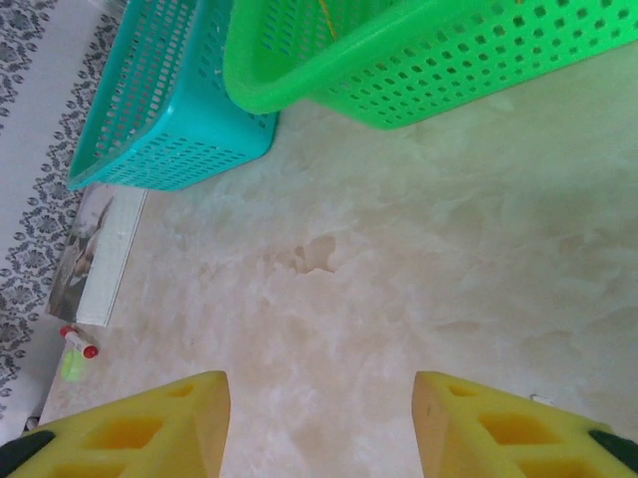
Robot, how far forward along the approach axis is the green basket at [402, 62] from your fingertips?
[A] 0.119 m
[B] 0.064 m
A
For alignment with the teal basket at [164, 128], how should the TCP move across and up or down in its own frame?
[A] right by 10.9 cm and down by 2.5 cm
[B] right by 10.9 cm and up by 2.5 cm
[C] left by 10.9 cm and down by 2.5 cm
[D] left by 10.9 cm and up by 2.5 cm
D
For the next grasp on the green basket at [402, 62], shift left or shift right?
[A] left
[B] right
B
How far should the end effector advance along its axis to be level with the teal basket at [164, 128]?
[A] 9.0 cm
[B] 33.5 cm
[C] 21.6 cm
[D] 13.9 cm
C
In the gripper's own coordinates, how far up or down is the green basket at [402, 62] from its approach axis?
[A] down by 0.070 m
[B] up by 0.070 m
B
